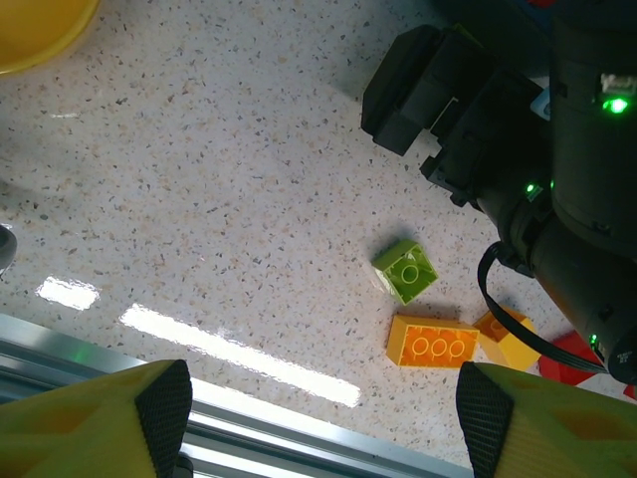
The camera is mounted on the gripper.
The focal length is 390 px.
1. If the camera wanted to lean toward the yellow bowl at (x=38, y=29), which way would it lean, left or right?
left
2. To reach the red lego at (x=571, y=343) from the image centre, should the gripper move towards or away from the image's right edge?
towards
